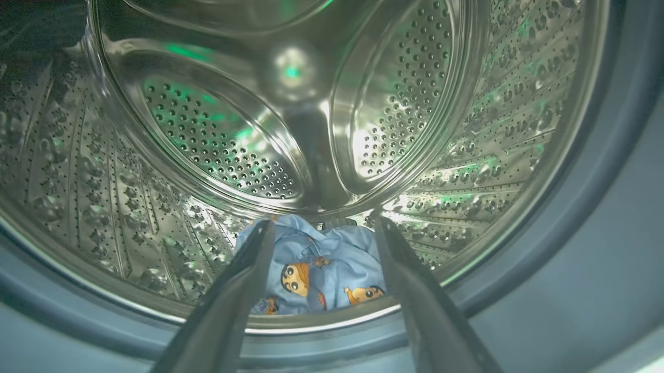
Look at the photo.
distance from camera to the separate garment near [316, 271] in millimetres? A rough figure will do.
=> 288 mm
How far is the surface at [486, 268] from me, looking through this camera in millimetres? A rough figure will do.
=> 152 mm
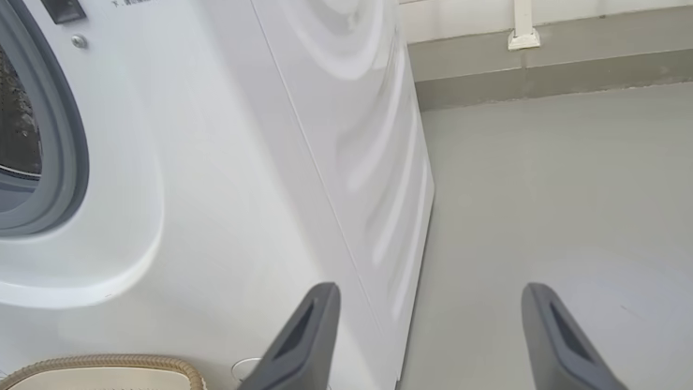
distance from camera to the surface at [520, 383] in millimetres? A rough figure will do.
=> 482 mm
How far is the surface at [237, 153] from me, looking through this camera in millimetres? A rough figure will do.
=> 307 mm
